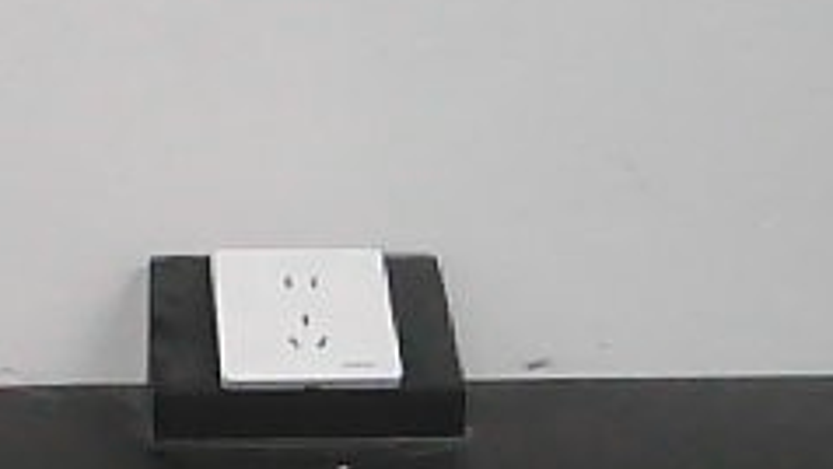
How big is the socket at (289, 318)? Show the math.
True size ≈ 8.4 cm
Edges: (218, 318), (393, 318)
Size in pixels = 393 - 218 = 175 px
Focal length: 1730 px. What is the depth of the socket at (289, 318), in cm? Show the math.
Distance from the camera = focal length * true size / size in pixels = 1730 * 8.4 / 175 = 83.0 cm
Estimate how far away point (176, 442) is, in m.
0.798
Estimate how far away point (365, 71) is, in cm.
85.0
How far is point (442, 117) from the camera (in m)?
0.857
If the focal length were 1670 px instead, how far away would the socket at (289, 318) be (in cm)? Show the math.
Distance from the camera = focal length * true size / size in pixels = 1670 * 8.4 / 175 = 80.2 cm
